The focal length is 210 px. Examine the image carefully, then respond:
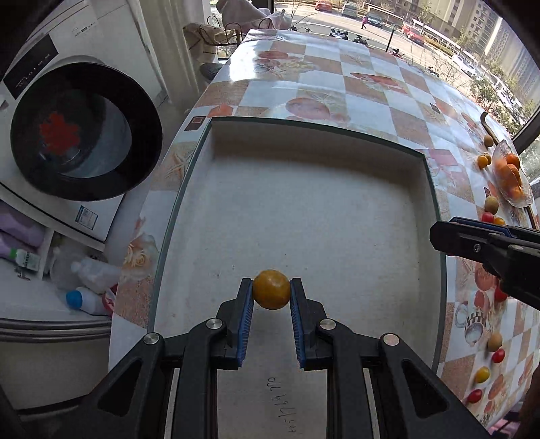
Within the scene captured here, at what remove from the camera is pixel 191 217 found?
160mm

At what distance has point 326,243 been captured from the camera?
16.0 centimetres

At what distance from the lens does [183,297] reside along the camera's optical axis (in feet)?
0.48

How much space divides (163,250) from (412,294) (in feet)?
0.66

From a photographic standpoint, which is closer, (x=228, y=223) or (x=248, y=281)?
(x=248, y=281)

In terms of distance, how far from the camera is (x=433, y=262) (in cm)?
13.7

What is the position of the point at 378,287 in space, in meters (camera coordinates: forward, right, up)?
(0.148, 0.086, -0.046)

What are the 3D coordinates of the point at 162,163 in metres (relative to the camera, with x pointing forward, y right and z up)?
(0.194, -0.119, 0.073)

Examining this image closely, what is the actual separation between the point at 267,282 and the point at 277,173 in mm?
106

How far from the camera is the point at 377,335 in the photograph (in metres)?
0.14

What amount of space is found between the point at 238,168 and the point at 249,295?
12.2 cm

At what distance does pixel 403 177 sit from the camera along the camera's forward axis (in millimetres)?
182

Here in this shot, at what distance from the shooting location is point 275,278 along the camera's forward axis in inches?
4.52

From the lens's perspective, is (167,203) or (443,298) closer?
(443,298)

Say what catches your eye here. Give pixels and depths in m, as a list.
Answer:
- tray (429, 209): 0.151 m
- yellow tomato (271, 293): 0.111 m

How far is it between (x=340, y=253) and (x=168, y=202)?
6.29 inches

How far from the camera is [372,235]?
0.16 m

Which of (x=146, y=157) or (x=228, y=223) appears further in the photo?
(x=146, y=157)
